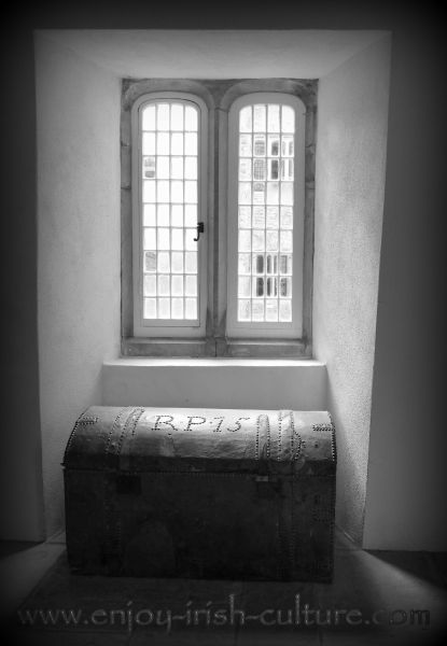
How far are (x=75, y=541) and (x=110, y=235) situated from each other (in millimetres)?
2054

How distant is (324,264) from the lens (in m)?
4.61

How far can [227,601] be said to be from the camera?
11.2 ft

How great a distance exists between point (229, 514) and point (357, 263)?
5.41 feet

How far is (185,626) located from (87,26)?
122 inches

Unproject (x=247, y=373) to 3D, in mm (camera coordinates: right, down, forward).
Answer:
(160, 338, 4570)

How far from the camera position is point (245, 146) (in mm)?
4793

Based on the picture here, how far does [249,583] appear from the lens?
3.58 metres

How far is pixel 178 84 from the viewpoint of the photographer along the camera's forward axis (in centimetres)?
470

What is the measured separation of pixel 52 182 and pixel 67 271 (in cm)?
55

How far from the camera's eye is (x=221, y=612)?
3.31 meters

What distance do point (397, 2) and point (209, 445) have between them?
2514 mm

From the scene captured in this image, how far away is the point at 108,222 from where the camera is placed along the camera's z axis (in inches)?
182

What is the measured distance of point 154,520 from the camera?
3594 millimetres

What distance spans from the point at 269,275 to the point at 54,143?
5.82ft

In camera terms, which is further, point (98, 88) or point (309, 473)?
point (98, 88)

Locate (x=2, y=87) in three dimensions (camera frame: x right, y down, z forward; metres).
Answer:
(-1.20, -1.28, 3.69)

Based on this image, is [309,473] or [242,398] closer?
[309,473]

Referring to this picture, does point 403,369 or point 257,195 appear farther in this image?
point 257,195

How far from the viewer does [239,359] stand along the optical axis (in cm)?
485

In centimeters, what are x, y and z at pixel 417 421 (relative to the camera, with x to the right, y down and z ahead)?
(111, 56, 386)
